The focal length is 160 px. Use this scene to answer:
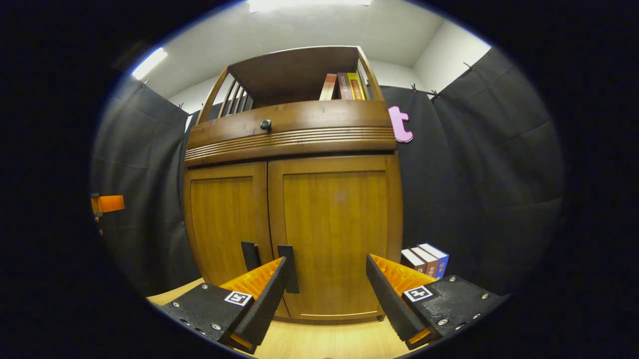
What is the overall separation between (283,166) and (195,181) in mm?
270

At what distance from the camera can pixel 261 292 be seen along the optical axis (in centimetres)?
7.6

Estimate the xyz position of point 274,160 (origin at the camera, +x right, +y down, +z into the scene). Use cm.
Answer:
(-10.4, -5.6, 34.1)

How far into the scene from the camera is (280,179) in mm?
334

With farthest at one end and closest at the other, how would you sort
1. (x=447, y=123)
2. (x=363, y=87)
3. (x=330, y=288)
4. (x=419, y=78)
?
(x=419, y=78) → (x=447, y=123) → (x=363, y=87) → (x=330, y=288)

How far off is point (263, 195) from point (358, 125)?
0.277 meters

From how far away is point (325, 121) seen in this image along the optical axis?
1.107ft

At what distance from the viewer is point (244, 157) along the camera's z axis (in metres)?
0.334

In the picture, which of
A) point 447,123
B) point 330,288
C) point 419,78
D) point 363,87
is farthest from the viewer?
point 419,78

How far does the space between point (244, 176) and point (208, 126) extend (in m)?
0.226

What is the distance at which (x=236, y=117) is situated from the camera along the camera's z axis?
1.162ft

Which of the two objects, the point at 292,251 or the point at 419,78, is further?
the point at 419,78

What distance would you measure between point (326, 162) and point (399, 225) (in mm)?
217

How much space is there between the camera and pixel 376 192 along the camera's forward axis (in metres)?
0.315

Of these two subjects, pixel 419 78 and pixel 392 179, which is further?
pixel 419 78

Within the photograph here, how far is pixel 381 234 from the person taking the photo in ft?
0.997

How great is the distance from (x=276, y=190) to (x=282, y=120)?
0.618 feet

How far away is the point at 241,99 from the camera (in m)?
0.672

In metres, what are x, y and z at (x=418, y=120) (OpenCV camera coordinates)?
(0.676, -0.493, 0.890)

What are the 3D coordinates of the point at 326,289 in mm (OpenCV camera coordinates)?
(11, 291, 303)

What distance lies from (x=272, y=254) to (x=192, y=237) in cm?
26.7

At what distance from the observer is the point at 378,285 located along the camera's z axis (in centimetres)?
9.4

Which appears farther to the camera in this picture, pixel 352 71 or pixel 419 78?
pixel 419 78
